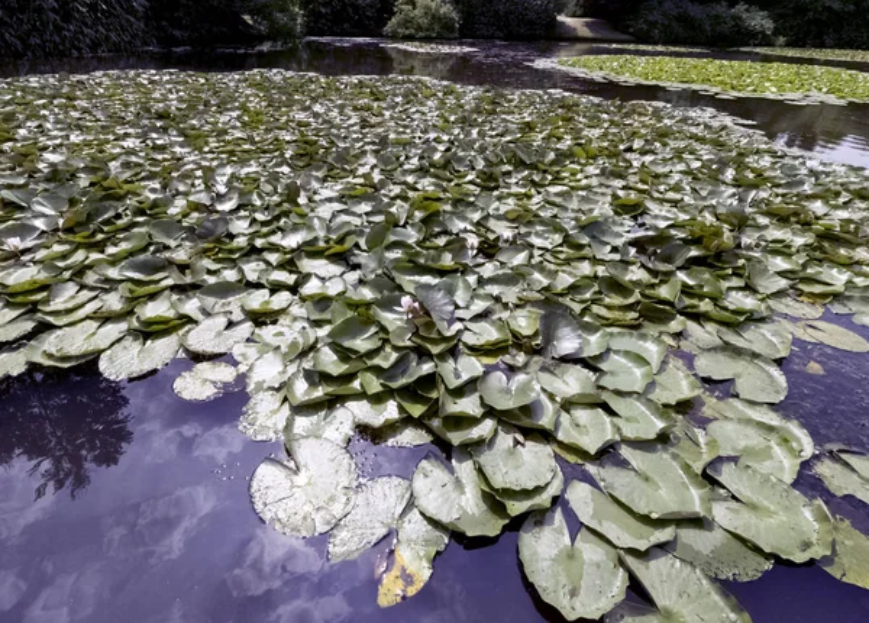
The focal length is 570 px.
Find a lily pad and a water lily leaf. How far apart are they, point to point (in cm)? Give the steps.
Lily pad: pixel (306, 488), depth ≈ 104.9 cm
Water lily leaf: pixel (771, 515), depth ≈ 99.2 cm
Offset across the image ≈ 82.1 cm
Depth offset = 104.9 - 99.2 = 5.7 cm
Straight-line distance = sqrt(offset across the image^2 + depth offset^2) = sqrt(82.1^2 + 5.7^2) = 82.3 cm
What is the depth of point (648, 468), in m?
1.061
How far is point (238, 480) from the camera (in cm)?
111.2
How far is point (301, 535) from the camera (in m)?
0.993
